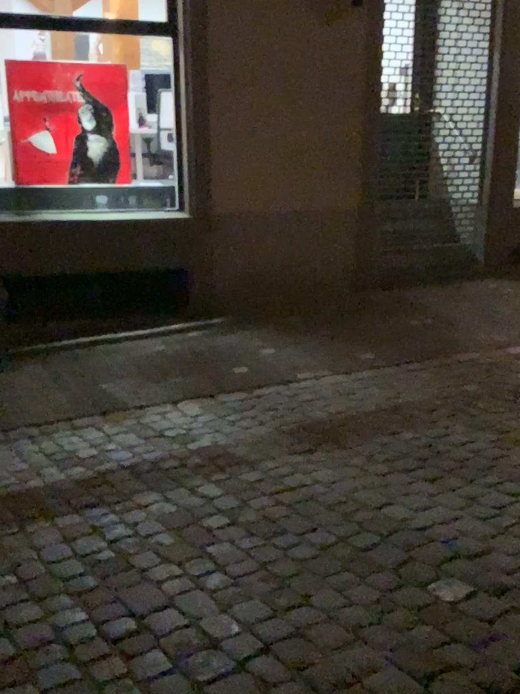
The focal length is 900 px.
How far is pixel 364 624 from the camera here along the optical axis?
2677 mm

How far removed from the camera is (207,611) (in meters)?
2.84

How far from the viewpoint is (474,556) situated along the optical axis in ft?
10.1

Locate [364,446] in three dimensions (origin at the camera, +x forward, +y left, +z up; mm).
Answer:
(4361, -511, -489)

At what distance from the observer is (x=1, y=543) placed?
3573 millimetres

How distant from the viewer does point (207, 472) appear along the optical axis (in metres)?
4.18

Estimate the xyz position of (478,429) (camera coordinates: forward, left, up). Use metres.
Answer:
(4.50, -1.11, -0.42)

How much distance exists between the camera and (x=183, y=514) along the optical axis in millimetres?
3697

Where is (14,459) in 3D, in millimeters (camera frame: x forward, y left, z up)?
(4643, 1254, -577)

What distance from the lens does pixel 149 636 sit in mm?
2715

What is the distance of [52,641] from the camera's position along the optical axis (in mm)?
2749

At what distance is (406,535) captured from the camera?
130 inches
